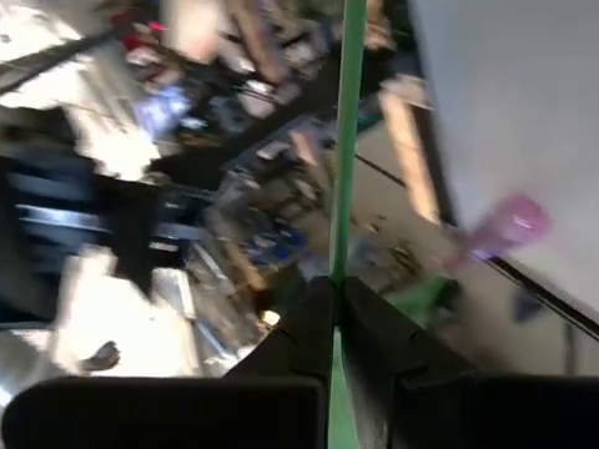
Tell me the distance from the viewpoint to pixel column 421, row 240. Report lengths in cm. 371.9 cm
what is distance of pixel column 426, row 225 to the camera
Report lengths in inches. 134.1 in
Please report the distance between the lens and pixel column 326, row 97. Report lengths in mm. 521 mm
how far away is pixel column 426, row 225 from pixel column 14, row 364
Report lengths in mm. 3617 mm
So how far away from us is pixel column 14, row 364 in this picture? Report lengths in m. 3.310 m
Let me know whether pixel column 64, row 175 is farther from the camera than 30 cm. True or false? false
